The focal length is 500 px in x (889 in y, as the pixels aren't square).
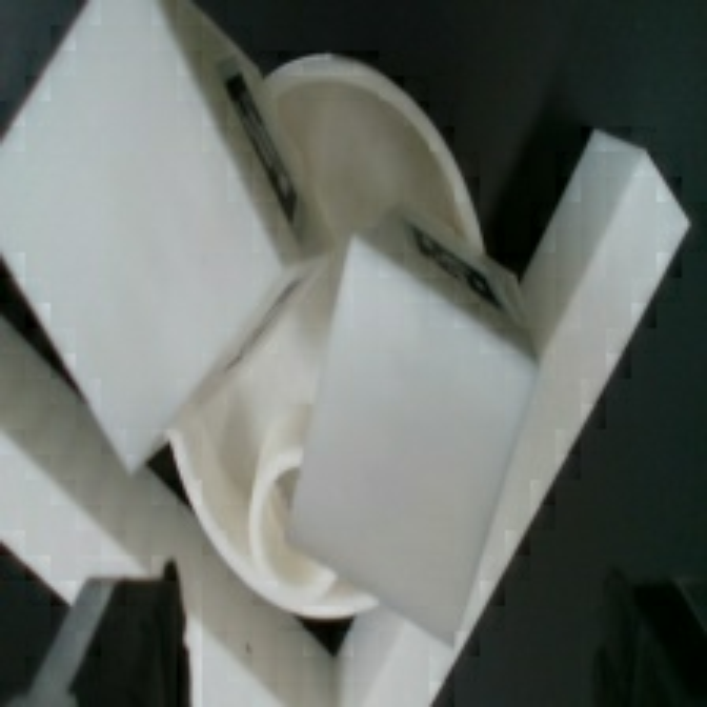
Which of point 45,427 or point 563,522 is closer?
point 45,427

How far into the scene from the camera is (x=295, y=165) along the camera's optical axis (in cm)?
13.8

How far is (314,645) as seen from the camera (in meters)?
0.20

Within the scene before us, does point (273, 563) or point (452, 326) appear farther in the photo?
point (273, 563)

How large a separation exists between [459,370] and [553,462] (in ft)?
0.29

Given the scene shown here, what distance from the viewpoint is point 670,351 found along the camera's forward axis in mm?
191

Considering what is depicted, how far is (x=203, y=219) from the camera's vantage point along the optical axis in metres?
0.08

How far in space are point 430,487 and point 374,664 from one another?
10.2 centimetres

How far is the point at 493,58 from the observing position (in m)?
0.17

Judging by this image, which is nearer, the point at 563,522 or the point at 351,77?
the point at 351,77

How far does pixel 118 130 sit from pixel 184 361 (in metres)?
0.02

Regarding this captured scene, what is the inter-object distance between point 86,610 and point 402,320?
5.4cm

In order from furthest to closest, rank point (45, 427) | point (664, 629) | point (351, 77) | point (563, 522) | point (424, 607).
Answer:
1. point (563, 522)
2. point (45, 427)
3. point (351, 77)
4. point (424, 607)
5. point (664, 629)

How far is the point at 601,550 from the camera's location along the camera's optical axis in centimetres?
20.6

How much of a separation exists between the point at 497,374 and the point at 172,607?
58 millimetres

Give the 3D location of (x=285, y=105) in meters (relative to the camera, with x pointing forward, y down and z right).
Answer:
(0.145, -0.039, -0.021)

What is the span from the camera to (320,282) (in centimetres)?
16.7

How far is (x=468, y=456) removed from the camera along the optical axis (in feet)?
0.29

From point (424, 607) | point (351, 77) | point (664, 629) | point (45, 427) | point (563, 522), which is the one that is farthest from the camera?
point (563, 522)

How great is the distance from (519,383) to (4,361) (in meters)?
0.16

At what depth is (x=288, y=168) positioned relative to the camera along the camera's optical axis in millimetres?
126

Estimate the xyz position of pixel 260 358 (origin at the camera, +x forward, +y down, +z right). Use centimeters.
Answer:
(17.0, 0.2, -3.4)

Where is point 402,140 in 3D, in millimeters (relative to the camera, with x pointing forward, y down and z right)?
(155, -36, 14)
